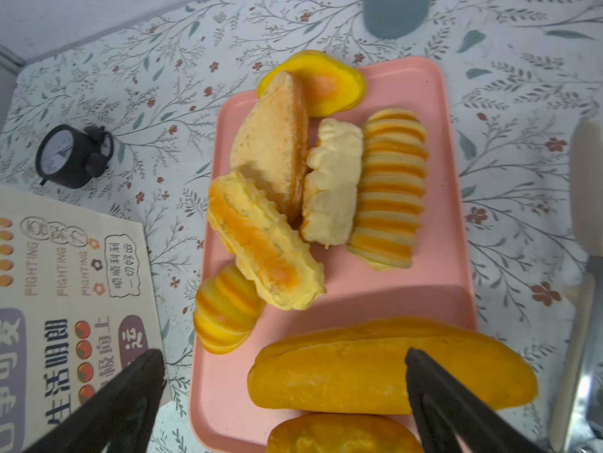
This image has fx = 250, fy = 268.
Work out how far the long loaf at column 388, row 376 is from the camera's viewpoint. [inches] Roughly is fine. The z-distance from the camera to the long loaf at column 388, row 376 is 7 inches.
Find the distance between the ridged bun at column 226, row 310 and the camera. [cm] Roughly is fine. From the viewpoint of this photo, the ridged bun at column 226, row 310 is 24 centimetres away.
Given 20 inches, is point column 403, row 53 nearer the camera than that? yes
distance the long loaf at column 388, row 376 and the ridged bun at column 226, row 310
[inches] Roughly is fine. The distance of the long loaf at column 388, row 376 from the ridged bun at column 226, row 310 is about 6 inches.
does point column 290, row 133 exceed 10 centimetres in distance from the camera yes
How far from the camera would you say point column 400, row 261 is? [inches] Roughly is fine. From the lens, point column 400, row 261 is about 9 inches away.
